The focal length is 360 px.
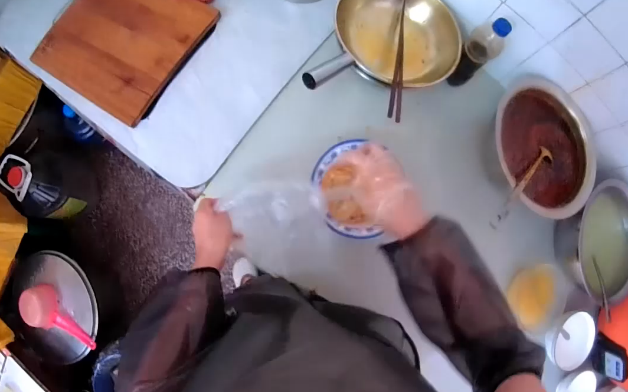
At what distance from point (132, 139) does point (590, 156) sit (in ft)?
2.969

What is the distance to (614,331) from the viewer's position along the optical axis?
0.552 metres

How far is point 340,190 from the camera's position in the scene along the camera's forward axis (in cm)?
60.6

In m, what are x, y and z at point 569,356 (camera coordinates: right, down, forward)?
(0.580, 0.339, 0.601)

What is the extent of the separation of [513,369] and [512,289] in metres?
0.380

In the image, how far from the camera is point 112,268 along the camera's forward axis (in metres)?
1.311

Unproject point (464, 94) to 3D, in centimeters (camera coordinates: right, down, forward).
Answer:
(31.4, -21.8, 69.6)

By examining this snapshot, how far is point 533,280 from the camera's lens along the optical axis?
2.154 feet

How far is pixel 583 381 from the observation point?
0.592 meters

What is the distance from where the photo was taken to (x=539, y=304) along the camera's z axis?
654 mm

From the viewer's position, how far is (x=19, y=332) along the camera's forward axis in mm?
970

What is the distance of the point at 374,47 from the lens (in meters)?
0.660

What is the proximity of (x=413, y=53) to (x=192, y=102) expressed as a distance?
1.433ft

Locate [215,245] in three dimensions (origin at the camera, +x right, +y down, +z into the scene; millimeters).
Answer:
(-136, 67, 486)

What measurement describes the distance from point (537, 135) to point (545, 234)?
21.6 centimetres

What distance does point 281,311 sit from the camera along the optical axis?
1.419 ft
